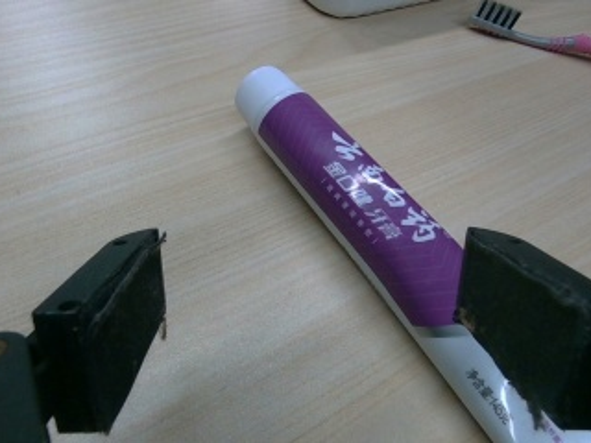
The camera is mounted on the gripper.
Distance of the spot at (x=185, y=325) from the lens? 0.132 meters, roughly.
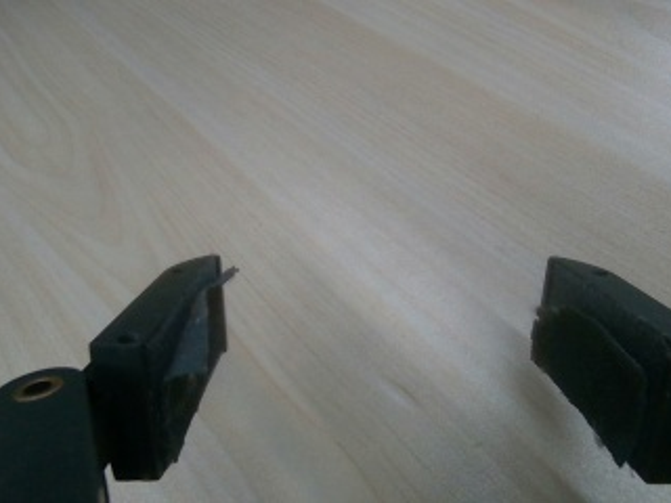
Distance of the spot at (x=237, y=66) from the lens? 0.190 meters, roughly.
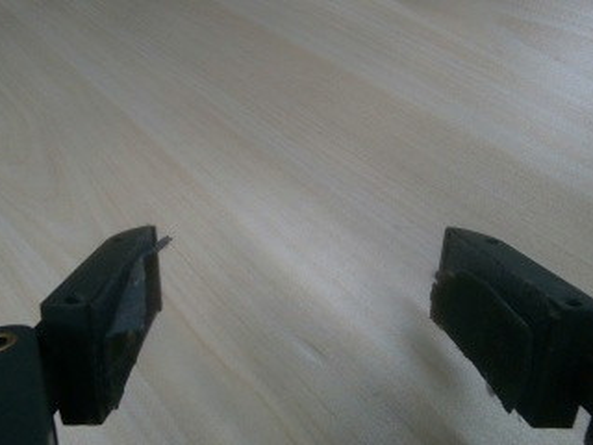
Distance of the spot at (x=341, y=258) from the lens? 0.136 meters, roughly.
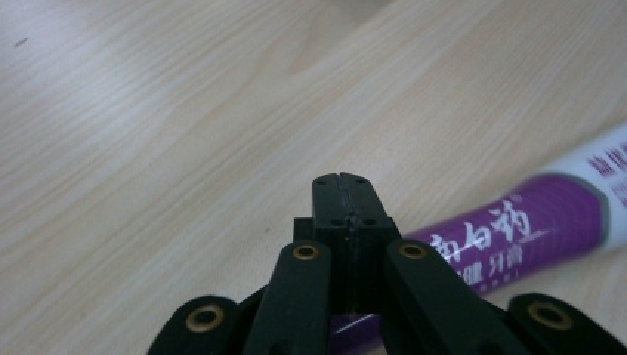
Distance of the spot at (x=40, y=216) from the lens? 0.144 meters, roughly.
